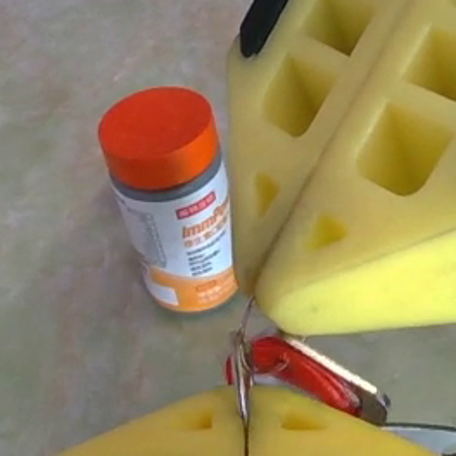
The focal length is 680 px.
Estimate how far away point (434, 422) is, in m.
0.289
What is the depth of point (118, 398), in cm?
31.8
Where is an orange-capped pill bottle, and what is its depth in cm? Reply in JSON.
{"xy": [158, 135], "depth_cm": 29.0}
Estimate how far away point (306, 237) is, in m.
0.090
